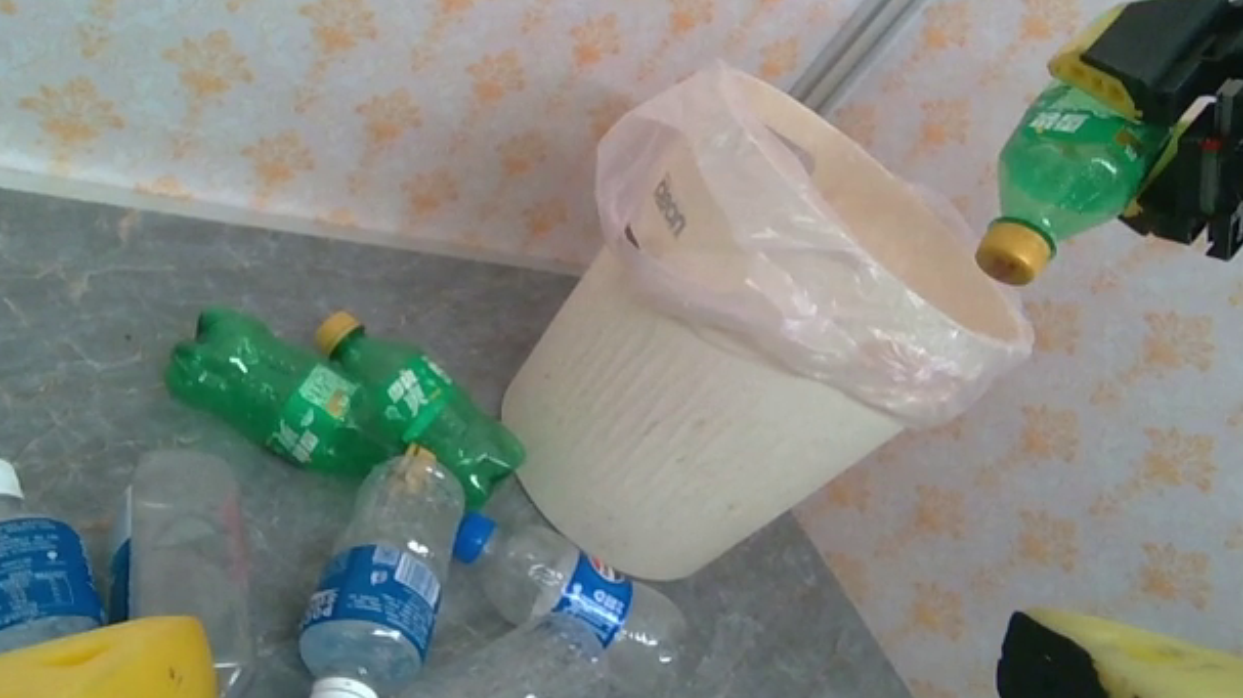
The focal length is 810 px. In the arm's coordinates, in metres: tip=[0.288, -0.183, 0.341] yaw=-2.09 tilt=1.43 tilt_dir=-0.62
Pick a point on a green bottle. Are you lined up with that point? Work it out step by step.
Green bottle: at (429, 414)
Spot straight below the gripper: below the image
Error right in the image ≈ 0.055 m
Error up in the image ≈ 0.341 m
Image right, in the arm's axes = (cos(yaw), sin(yaw)) = (cos(-2.09), sin(-2.09)) = (-0.496, -0.868)
Image up, in the arm's axes = (-sin(yaw), cos(yaw)) = (0.868, -0.496)
Move = error right * image right + error up * image up = 0.055 * (-0.496, -0.868) + 0.341 * (0.868, -0.496) = (0.269, -0.217) m
New position = tip + move = (0.288, -0.183) + (0.269, -0.217) = (0.557, -0.400) m
Length of the move = sqrt(0.269^2 + (-0.217)^2) = 0.346 m
Lined up (within 0.02 m)? 0.346 >= 0.02, so no
